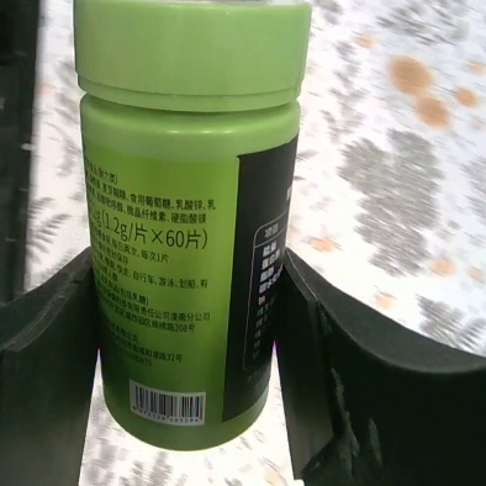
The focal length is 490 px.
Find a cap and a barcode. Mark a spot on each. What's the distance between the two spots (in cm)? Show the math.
Cap: at (191, 32), depth: about 8.2 cm
Barcode: at (167, 403), depth: about 11.7 cm
Offset across the image: about 7.8 cm
Depth offset = 11.7 - 8.2 = 3.5 cm
Total distance = sqrt(offset across the image^2 + depth offset^2) = sqrt(7.8^2 + 3.5^2) = 8.5 cm
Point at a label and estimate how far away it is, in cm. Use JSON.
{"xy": [169, 265], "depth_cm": 10.1}
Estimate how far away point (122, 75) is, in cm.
8.8
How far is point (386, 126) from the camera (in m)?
0.42
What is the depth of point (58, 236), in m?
0.37
